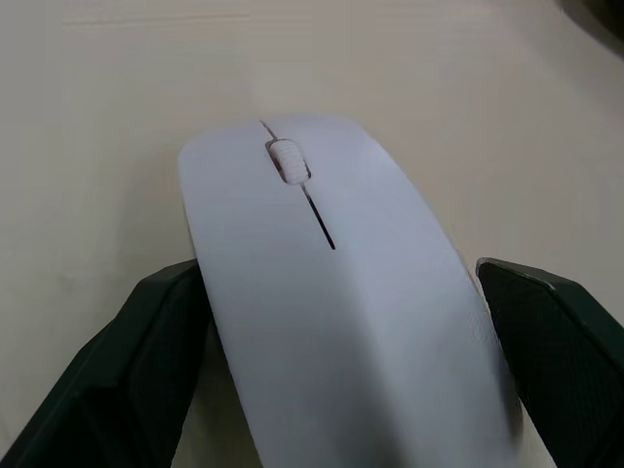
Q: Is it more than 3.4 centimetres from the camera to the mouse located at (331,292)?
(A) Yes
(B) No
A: A
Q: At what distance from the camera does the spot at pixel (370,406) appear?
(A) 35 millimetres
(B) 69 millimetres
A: B
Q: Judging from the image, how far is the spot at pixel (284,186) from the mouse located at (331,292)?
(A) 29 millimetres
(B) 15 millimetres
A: A
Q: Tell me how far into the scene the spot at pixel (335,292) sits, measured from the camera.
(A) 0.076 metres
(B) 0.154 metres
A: A
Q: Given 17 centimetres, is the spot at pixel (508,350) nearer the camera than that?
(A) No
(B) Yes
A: B
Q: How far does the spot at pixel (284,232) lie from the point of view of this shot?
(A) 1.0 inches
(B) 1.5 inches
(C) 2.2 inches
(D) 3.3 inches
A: D
